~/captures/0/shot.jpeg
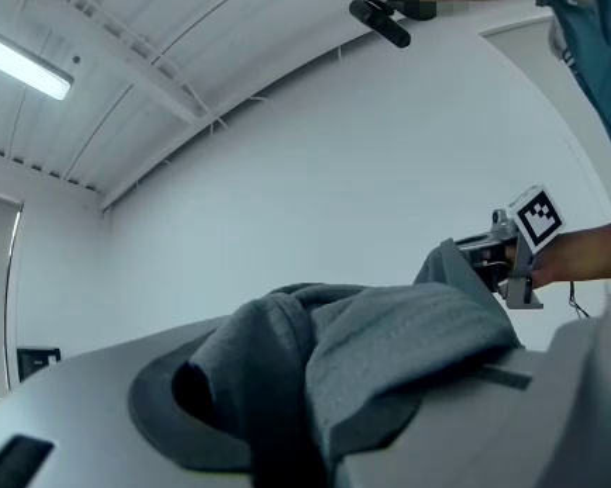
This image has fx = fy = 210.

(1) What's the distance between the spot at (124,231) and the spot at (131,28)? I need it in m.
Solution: 1.91 metres
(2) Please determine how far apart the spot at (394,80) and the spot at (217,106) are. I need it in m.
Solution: 1.21 metres
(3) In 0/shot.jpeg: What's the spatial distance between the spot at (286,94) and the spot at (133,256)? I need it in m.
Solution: 2.00 metres
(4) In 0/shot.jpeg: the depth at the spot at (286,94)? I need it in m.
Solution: 1.26 metres
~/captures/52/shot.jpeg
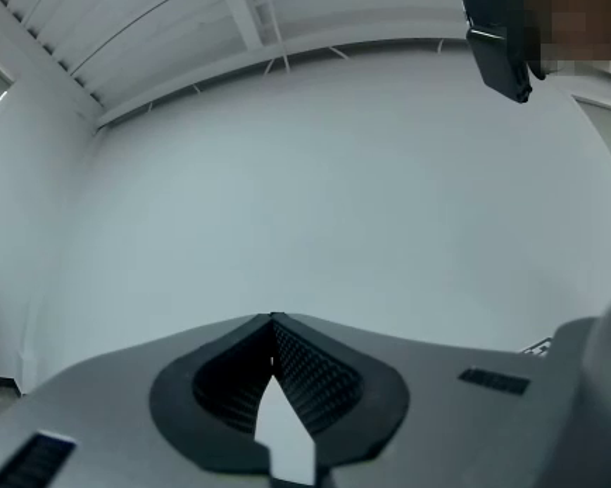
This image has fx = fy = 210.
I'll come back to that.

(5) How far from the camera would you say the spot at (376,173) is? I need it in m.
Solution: 0.78 metres
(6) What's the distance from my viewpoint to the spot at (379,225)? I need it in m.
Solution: 0.74 metres
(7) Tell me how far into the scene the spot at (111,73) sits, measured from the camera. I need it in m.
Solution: 1.05 metres
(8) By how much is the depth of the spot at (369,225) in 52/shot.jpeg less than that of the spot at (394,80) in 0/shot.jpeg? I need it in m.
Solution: 0.26 metres
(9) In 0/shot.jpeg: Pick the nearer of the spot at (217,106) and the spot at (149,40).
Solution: the spot at (149,40)
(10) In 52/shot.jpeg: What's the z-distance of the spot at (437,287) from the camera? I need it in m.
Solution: 0.66 metres
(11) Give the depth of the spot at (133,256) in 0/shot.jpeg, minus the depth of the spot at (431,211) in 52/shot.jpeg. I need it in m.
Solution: 0.94 metres
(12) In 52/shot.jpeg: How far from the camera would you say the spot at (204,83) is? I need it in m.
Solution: 1.20 metres
